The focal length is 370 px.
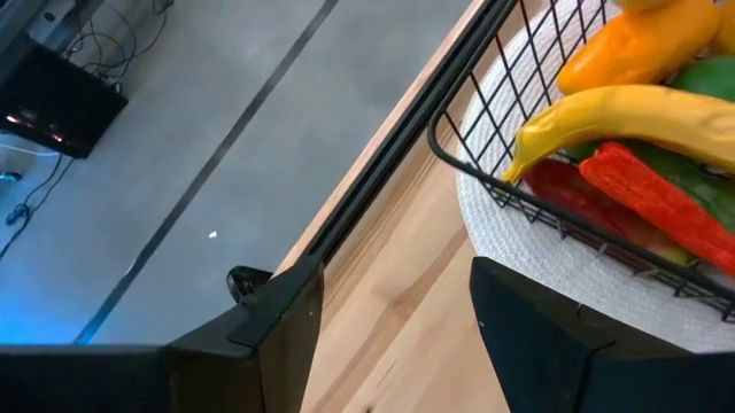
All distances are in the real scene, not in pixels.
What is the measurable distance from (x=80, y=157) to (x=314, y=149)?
186.5 centimetres

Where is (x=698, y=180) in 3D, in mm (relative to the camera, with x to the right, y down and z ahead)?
(204, -18, 228)

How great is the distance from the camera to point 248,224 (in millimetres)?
1606

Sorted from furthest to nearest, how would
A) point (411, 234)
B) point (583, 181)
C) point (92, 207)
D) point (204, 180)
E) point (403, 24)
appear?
point (92, 207)
point (204, 180)
point (403, 24)
point (411, 234)
point (583, 181)

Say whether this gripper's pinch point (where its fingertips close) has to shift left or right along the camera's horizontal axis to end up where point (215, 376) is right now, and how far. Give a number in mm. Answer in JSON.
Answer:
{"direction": "left", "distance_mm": 29}

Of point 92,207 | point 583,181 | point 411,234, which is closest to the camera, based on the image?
point 583,181

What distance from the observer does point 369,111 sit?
151.5 cm

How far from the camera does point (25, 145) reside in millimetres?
2753

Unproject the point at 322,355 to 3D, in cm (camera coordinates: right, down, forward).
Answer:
(-4.4, 13.3, 34.0)

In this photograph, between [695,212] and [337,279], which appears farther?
[337,279]

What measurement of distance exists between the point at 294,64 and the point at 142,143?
1.063 meters

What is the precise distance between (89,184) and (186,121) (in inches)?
32.25

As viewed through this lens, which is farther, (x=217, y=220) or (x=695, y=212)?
(x=217, y=220)

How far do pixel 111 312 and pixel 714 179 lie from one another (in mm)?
2232

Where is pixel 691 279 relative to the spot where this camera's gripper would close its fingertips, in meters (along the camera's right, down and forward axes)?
(0.135, 0.012, 0.056)

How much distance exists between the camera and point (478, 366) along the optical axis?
28.5 centimetres

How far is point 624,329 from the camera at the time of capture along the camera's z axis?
65 mm

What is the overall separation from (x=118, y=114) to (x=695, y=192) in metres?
2.956

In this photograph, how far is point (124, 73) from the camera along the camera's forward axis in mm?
2470

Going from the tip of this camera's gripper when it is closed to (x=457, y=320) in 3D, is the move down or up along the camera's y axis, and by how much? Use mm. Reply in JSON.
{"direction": "down", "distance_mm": 71}

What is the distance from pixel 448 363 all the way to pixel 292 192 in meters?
1.336

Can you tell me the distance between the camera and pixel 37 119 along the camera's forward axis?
219.8 centimetres

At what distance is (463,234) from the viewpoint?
0.322 metres

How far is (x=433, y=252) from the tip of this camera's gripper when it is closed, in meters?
0.223

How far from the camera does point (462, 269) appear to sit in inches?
12.32

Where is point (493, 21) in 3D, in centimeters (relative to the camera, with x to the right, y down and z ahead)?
(12.0, -18.4, 36.0)

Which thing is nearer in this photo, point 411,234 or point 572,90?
point 572,90
